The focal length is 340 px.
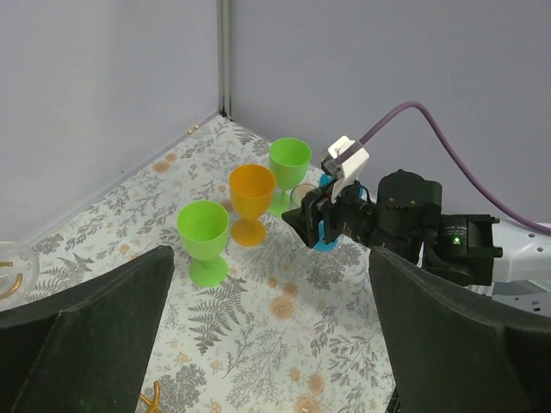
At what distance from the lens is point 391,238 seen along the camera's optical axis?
16.11 inches

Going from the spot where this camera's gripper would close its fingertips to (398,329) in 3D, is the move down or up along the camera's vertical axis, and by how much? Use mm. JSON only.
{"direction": "down", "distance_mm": 22}

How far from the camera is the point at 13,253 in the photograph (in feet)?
0.94

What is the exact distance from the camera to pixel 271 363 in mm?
570

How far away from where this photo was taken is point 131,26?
24.34 inches

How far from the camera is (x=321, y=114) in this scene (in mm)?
831

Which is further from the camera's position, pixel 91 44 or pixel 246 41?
pixel 246 41

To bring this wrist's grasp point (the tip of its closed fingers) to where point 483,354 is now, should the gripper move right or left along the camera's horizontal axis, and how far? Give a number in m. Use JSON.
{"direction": "right", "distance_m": 0.046}

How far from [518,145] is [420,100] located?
0.662ft

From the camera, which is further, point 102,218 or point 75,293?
point 102,218

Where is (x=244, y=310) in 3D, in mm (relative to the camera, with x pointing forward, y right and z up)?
(623, -63, -185)

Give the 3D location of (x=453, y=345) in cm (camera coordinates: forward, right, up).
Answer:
(8.0, 4.2, -3.2)

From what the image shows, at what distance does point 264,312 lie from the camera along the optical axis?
62.4 centimetres

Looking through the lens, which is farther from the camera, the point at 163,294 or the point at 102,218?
the point at 102,218

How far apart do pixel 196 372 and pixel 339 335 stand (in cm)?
25.9

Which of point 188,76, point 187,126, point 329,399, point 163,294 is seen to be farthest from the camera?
point 187,126

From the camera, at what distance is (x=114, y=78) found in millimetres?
643

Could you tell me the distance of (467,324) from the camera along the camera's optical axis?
0.07 meters

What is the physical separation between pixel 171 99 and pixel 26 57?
1.092 ft

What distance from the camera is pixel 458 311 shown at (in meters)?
0.08

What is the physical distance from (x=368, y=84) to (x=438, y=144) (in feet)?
0.65

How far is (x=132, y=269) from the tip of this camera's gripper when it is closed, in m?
0.06

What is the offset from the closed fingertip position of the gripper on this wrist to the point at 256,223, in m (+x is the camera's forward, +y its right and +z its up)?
(0.597, -0.043, -0.009)

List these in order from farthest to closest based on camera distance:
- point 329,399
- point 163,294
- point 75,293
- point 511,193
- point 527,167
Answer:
point 511,193
point 527,167
point 329,399
point 163,294
point 75,293

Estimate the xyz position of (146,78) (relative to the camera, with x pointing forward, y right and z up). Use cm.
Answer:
(70.9, -28.0, 28.2)

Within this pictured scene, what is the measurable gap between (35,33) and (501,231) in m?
0.69

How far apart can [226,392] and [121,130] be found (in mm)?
567
